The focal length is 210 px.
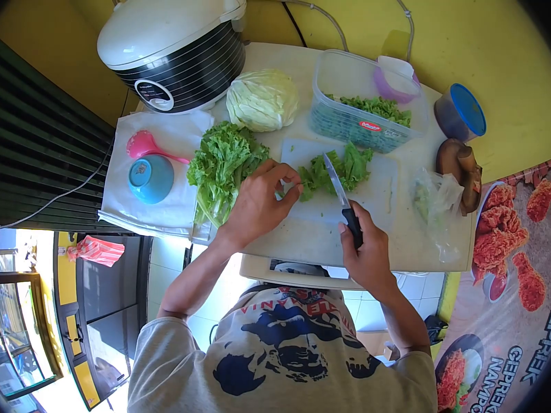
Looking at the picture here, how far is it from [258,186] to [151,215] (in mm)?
245

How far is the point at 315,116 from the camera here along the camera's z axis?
37.7cm

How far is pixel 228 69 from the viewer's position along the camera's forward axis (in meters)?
0.319

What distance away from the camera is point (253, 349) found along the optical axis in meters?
0.208

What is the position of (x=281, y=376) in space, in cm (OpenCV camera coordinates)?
(0.9, 17.4, 16.5)

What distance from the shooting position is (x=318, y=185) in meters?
0.356

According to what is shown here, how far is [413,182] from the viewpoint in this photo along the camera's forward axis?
0.382 metres

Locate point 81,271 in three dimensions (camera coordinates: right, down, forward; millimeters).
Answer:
(-892, 311, 634)

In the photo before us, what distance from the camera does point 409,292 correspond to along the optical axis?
1.366 metres

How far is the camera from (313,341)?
229 millimetres

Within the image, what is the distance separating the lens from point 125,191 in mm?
376

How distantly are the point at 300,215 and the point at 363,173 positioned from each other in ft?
0.458

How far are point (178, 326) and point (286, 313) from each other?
0.174 meters

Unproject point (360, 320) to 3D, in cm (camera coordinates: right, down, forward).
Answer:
(63.0, 82.3, 129.0)

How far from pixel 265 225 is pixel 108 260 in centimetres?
101.0

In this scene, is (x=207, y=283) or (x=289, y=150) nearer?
(x=207, y=283)

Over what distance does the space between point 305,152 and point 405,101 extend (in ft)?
0.796

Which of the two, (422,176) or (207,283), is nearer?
(207,283)

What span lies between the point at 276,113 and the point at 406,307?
39.5 centimetres

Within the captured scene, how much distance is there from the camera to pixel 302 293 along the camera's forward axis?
38.7 centimetres
